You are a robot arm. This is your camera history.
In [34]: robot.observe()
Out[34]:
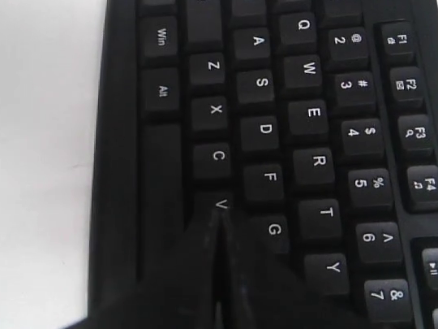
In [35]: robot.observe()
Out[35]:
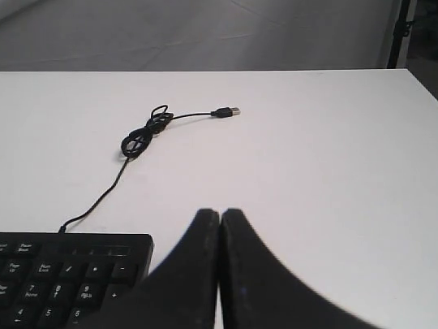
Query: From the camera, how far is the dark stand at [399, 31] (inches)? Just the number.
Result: 42.9
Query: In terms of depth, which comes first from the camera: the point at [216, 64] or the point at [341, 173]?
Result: point at [341, 173]
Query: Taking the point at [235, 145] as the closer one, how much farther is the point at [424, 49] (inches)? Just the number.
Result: 94.2
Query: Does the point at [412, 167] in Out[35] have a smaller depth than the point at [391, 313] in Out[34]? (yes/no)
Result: No
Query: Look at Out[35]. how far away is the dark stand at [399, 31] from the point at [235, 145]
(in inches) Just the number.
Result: 33.2
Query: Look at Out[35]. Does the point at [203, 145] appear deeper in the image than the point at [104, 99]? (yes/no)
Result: No
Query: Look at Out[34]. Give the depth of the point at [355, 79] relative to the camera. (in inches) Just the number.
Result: 6.0
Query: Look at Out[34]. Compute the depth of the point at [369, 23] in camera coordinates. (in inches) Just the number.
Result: 6.3
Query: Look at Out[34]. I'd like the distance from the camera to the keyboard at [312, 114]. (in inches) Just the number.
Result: 6.0
